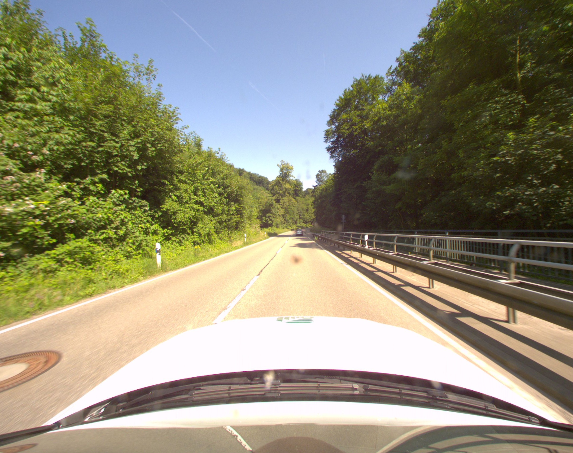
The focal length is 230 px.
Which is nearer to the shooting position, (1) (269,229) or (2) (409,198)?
(2) (409,198)

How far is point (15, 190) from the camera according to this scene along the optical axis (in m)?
5.93

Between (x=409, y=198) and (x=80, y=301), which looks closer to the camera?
(x=80, y=301)

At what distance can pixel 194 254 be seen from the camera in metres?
13.2

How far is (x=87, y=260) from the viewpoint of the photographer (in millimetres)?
6898

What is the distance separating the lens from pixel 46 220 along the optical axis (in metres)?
6.47

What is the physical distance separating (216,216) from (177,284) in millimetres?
14250

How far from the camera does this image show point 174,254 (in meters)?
11.6

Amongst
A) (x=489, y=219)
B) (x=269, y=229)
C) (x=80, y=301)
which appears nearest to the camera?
(x=80, y=301)

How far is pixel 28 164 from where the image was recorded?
713cm

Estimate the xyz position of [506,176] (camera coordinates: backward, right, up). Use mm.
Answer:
(-9294, 9128, 2057)

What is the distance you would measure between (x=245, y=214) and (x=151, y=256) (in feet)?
55.4

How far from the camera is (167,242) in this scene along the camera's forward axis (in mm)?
12837

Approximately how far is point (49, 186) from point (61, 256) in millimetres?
2215

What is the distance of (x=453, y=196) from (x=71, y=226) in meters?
18.0

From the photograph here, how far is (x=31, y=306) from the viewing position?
4782 mm

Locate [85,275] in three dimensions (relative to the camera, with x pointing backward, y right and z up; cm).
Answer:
(-645, -552, -134)

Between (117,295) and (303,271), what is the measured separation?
18.0 feet

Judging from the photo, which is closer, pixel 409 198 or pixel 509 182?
pixel 509 182

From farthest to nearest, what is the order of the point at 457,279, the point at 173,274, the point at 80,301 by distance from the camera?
1. the point at 173,274
2. the point at 80,301
3. the point at 457,279

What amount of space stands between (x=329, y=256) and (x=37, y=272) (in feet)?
37.1

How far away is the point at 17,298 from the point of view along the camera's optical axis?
473cm

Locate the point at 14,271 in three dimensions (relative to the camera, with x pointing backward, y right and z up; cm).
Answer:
(-573, -660, -109)
